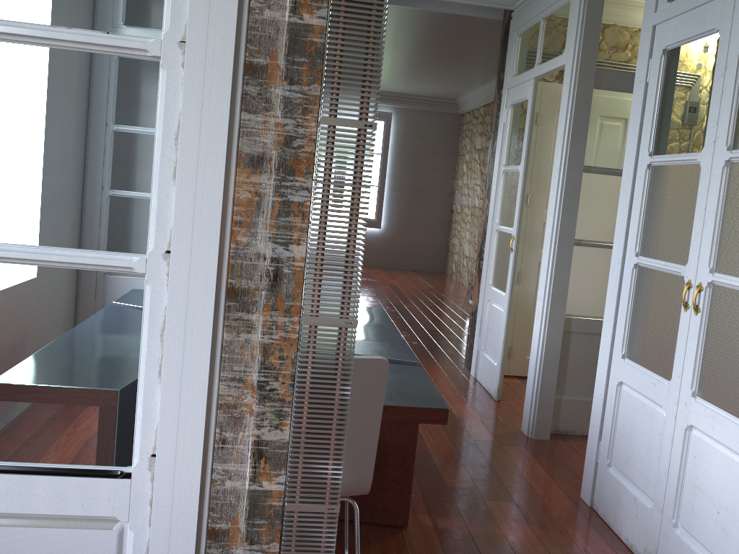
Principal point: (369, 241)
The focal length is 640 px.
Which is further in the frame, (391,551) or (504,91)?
(504,91)

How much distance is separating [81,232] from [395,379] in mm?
1407

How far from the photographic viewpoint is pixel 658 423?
2.51m

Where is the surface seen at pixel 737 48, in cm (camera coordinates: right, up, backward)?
(128, 67, -222)

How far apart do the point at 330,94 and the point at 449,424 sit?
2964mm

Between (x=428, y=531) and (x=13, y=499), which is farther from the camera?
(x=428, y=531)

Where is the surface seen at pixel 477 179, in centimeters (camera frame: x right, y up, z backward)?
(164, 93, -972)

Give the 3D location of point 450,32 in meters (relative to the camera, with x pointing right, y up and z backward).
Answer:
(0.82, 2.11, -6.46)

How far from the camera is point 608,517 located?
9.16 ft

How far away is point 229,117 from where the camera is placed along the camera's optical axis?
1276 millimetres

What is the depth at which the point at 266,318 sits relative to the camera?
4.27 feet

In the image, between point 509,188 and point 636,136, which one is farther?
point 509,188

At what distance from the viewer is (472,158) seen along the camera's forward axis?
399 inches

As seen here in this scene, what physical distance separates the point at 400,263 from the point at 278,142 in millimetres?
9979

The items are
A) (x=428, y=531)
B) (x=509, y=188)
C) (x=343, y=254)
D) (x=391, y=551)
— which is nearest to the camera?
(x=343, y=254)

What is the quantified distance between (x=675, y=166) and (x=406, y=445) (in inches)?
61.2

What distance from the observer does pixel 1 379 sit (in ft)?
4.24

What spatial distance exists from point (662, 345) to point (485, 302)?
7.48ft

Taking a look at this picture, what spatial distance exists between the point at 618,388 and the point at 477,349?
2.07 meters

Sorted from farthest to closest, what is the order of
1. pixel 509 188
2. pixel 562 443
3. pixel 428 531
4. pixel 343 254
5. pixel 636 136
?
pixel 509 188 → pixel 562 443 → pixel 636 136 → pixel 428 531 → pixel 343 254

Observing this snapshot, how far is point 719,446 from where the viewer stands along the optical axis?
7.10 feet

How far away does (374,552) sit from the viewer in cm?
241

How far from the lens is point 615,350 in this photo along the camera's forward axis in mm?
2861
